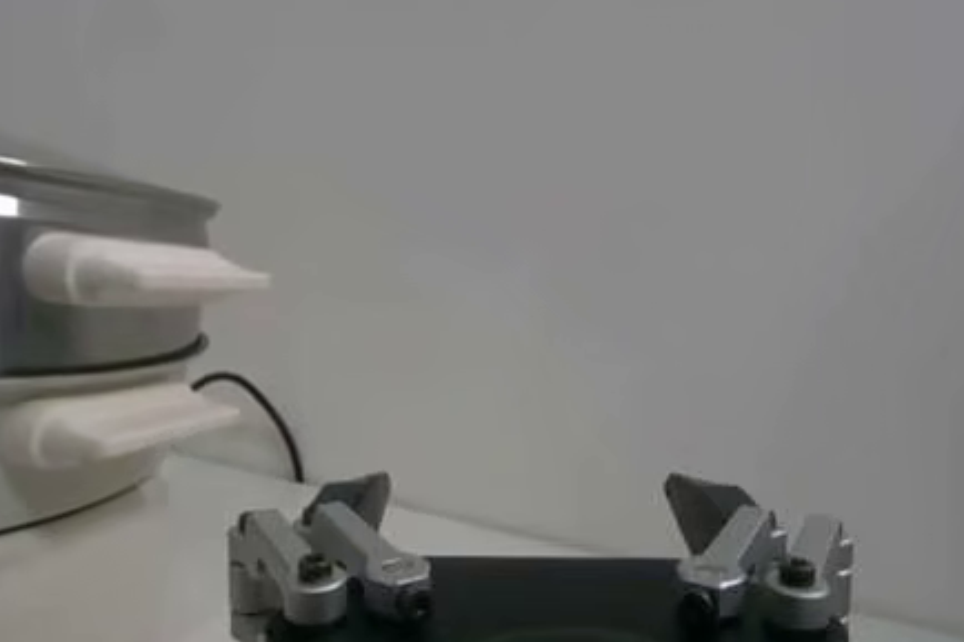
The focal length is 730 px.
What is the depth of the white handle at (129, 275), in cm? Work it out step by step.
Physical span ≈ 8.0 cm
Endpoints: (24, 263), (249, 289)
Span in the image = √((249 - 24)² + (289 - 263)²) = 226 px
Distance from the camera = focal length × physical span / span in the image = 730 × 8.0 / 226 = 25.8 cm
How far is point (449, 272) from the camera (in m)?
0.580
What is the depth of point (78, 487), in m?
0.273
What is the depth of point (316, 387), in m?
0.617
